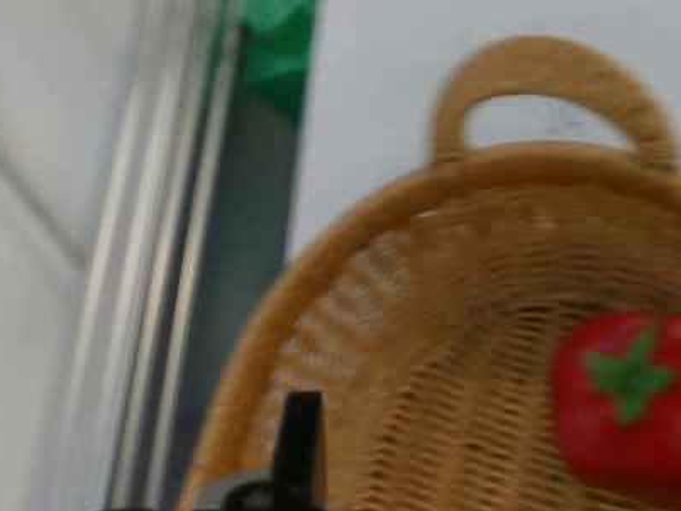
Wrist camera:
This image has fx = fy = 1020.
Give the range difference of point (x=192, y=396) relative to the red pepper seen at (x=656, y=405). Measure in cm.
Something like 35.2 cm.
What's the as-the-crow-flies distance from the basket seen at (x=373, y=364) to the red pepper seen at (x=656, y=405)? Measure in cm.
The distance is about 16.5 cm.
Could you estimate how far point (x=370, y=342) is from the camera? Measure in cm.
Approximately 50.5 cm.
